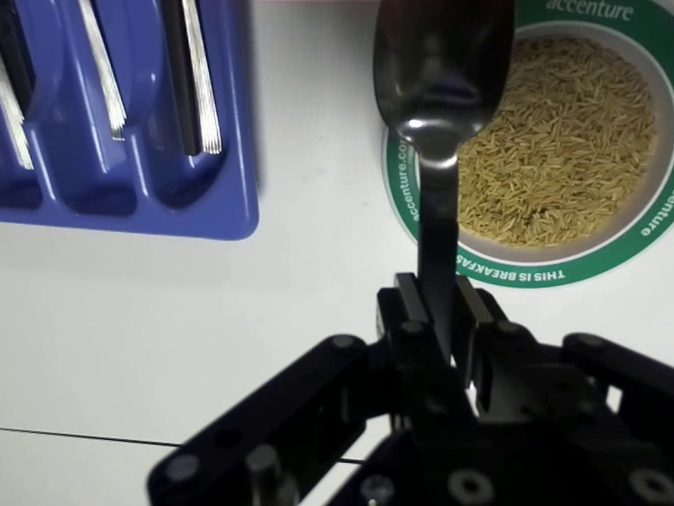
<question>Calculate the distance from the cutlery handles located at 200,83 to the surface at 321,296. Tell me briefly.</question>
<answer>Around 17.6 cm.</answer>
<question>the depth at the surface at 222,108? Tell me briefly.</question>
<answer>Around 29.9 cm.</answer>
<question>The surface at 282,21 is how far from the surface at 386,154? Tell me briefly.</question>
<answer>Roughly 10.7 cm in a straight line.</answer>
<question>From where this photo was taken, how far away is the cutlery handles located at 200,83? Tell me briefly.</question>
<answer>It's roughly 30.8 cm from the lens.</answer>
<question>What is the Euclidean distance between the surface at 121,197 and the surface at 479,72? Tell me briefly.</question>
<answer>Estimated: 27.6 cm.</answer>
<question>The surface at 222,108 and the surface at 436,159: distance? Tell me briefly.</question>
<answer>I get 18.5 cm.</answer>
